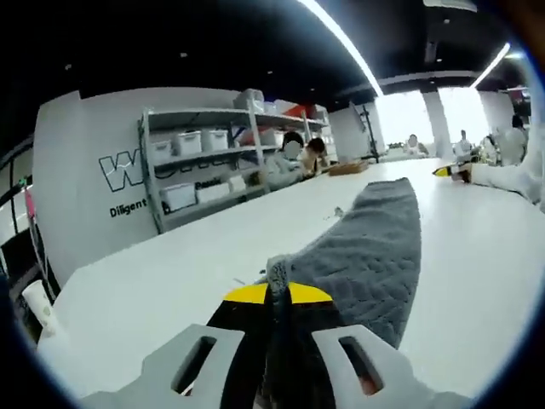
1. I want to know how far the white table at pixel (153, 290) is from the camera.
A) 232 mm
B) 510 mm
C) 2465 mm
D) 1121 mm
A
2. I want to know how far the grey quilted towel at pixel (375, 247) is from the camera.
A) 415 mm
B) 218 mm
B
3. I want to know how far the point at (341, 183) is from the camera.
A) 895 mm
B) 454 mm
A
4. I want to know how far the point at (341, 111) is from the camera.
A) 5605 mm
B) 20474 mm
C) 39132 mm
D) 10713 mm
A
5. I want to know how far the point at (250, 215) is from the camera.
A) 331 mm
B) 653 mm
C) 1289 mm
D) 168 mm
B
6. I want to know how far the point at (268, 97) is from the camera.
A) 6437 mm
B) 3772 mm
B
